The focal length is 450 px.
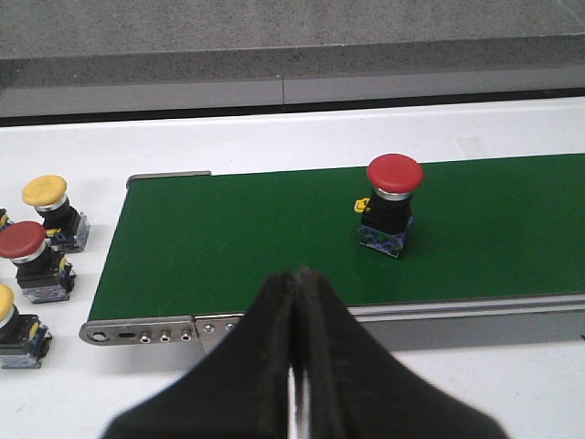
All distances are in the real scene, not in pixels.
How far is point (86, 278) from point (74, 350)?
0.241 ft

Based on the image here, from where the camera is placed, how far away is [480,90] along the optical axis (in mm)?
606

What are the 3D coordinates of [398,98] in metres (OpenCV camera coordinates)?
(0.142, -0.137, 0.610)

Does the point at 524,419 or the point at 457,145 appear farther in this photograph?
the point at 457,145

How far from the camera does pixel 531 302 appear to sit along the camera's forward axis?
1.055ft

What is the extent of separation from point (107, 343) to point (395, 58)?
44.6 centimetres

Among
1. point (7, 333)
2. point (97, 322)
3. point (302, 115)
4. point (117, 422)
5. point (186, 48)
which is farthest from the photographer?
point (302, 115)

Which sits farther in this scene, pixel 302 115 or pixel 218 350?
pixel 302 115

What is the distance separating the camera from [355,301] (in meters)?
0.323

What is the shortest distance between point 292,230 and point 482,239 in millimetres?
152

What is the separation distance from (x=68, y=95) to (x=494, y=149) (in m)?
0.540

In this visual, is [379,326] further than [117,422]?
Yes

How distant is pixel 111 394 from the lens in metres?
0.351

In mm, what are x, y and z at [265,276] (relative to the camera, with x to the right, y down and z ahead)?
(-21, 59, 341)

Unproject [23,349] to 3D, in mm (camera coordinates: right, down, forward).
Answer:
(-207, 115, 346)

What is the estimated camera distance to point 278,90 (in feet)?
1.935

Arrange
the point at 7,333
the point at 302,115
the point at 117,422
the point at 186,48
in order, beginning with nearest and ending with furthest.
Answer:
the point at 117,422 → the point at 7,333 → the point at 186,48 → the point at 302,115

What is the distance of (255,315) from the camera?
0.089 m

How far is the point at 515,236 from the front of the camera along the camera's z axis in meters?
0.359

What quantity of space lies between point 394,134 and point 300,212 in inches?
9.38

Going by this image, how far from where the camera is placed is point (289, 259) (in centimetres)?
35.2

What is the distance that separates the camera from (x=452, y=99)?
61.5cm

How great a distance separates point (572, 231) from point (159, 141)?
459mm
